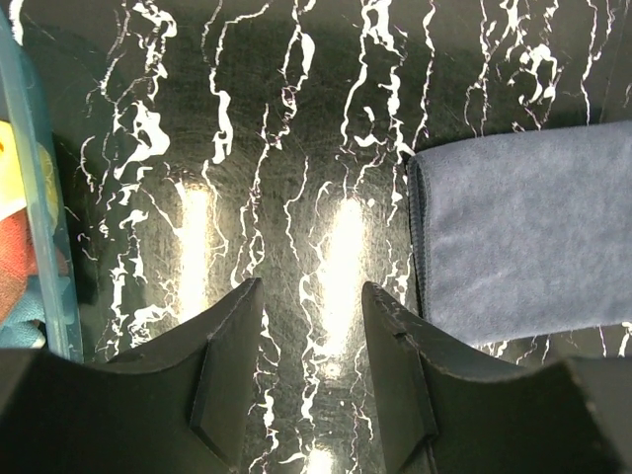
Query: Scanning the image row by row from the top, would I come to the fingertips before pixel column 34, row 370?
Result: yes
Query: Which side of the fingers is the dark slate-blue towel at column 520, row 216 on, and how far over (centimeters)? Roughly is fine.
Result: 17 cm right
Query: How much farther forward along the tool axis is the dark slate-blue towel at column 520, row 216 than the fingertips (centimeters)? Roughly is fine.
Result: 14 cm
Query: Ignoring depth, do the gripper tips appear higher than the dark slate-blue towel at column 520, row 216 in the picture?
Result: no
